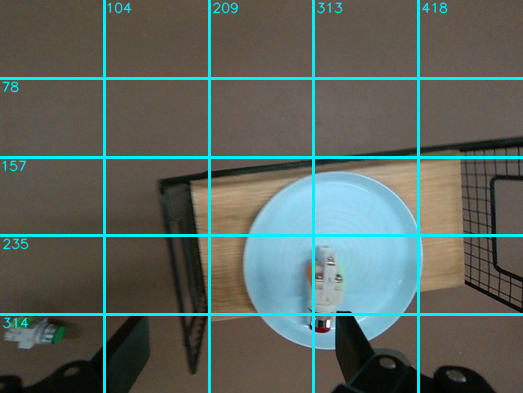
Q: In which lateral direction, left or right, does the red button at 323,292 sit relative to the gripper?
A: right
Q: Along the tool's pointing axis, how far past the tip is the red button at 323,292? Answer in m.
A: 0.165
